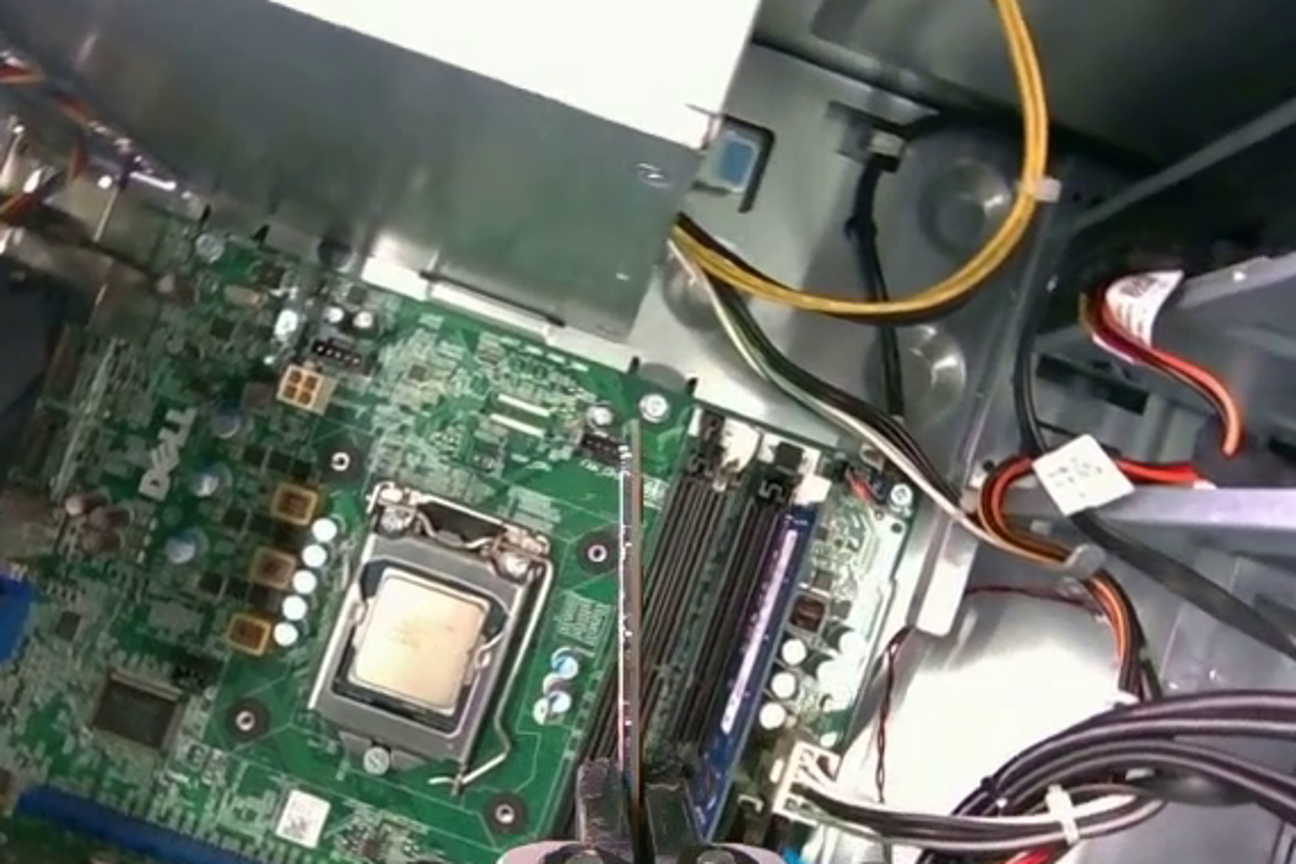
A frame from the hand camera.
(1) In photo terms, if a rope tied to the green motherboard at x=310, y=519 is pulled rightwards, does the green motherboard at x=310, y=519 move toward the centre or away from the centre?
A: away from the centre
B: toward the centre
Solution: B
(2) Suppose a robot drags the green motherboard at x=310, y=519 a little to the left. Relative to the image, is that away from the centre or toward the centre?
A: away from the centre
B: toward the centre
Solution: A
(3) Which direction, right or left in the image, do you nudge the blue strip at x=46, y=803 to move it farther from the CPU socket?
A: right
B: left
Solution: B
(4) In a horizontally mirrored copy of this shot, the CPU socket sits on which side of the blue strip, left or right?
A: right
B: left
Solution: B
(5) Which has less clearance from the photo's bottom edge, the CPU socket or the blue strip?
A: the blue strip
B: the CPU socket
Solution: A
